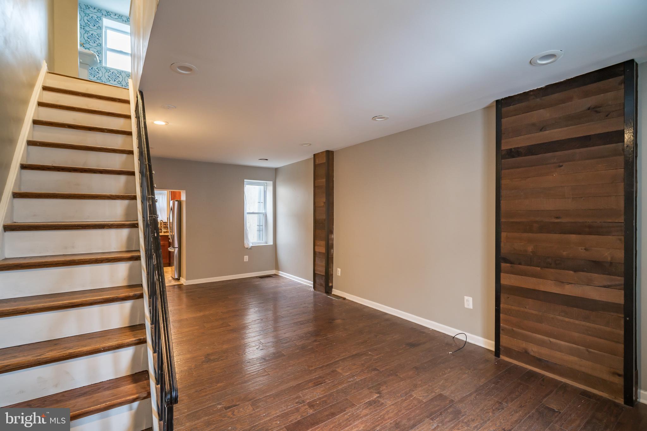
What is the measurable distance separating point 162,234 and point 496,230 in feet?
23.5

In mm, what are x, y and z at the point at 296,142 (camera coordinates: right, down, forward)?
(-406, -1103, 4258)

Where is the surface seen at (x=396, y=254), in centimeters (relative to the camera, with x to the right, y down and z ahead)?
(99, 52, 381)

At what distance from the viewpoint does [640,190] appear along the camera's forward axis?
79.4 inches

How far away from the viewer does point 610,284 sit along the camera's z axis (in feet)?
6.78

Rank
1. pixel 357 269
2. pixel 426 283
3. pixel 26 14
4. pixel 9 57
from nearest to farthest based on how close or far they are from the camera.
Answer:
pixel 9 57, pixel 26 14, pixel 426 283, pixel 357 269

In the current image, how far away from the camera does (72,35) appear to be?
379 cm

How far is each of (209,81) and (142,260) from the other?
4.89ft

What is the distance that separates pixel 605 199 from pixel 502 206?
2.30 ft

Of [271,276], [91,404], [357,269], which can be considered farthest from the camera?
[271,276]

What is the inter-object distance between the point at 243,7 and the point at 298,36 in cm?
37

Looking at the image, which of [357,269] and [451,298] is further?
[357,269]

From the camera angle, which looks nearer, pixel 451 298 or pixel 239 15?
pixel 239 15

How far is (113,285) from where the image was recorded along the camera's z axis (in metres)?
1.84

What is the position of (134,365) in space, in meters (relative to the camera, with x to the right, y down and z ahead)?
(-1.04, 0.82, 1.55)

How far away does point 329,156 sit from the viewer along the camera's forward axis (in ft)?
16.1

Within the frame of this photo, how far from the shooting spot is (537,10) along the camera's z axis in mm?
1516

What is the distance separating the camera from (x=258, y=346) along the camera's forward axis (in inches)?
116

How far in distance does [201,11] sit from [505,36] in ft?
5.86

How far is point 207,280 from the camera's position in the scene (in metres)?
5.69

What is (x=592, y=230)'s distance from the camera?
215 cm

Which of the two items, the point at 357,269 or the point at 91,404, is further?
the point at 357,269

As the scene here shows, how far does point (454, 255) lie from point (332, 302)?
2.06 m
